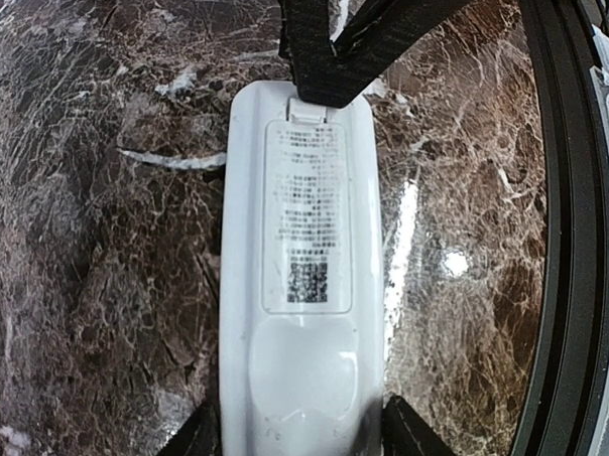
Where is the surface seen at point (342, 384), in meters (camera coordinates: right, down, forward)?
(0.010, 0.042, 0.086)

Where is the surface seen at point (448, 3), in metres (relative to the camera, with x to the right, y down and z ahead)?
(0.036, -0.056, 0.068)

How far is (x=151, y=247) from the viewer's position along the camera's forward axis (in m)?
0.11

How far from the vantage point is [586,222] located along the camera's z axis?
133 mm

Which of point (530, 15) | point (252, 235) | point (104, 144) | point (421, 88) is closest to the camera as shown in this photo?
point (252, 235)

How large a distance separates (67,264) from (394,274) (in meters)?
0.12

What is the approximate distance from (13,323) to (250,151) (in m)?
0.11

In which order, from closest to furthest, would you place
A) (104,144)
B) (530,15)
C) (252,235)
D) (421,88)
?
(252,235)
(104,144)
(421,88)
(530,15)

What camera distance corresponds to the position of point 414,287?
4.60 inches

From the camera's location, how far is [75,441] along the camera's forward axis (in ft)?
0.29

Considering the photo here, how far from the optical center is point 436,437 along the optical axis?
67 mm

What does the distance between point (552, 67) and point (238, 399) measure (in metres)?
0.23

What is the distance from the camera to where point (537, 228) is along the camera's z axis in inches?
5.07

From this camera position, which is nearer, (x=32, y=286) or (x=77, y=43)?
(x=32, y=286)

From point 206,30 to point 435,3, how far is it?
10.7cm

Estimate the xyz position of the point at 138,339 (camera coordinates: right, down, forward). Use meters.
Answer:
(-0.055, 0.037, 0.102)

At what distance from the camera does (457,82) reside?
0.14 meters

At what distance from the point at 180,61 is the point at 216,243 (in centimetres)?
8.1

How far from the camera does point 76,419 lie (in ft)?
0.30

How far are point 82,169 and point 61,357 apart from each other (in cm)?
7.2

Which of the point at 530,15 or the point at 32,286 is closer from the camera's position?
the point at 32,286

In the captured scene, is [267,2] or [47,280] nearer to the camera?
[47,280]

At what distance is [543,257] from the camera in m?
0.13
